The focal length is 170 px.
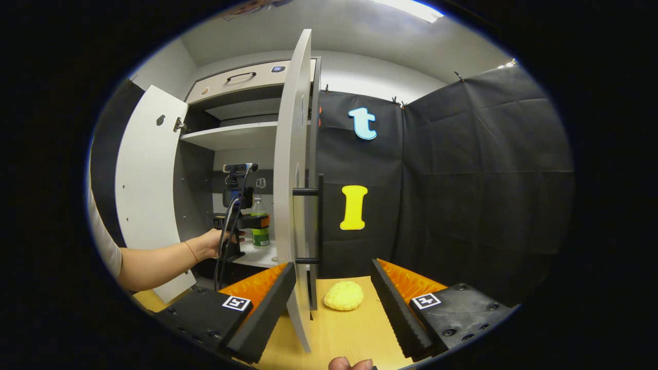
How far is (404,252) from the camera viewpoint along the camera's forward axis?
1006mm

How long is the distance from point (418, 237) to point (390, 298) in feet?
3.386

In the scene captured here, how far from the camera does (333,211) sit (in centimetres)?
105.7

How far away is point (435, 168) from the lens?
0.830 meters

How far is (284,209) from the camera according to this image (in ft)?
0.516

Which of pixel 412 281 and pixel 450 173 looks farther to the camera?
pixel 450 173

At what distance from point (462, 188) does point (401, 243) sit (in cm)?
63.8

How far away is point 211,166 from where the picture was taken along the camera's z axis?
656 mm

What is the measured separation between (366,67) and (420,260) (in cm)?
214.9

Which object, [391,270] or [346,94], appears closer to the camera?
[391,270]

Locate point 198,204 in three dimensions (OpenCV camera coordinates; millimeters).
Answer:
(-581, 76, 554)

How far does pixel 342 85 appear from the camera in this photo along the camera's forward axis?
1.148 metres

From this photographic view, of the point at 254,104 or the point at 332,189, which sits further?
the point at 332,189

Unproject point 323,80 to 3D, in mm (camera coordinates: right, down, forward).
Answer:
(-60, -1042, 1104)

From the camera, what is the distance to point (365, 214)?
1.082m

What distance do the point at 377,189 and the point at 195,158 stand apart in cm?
107.8

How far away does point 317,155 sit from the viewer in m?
1.038
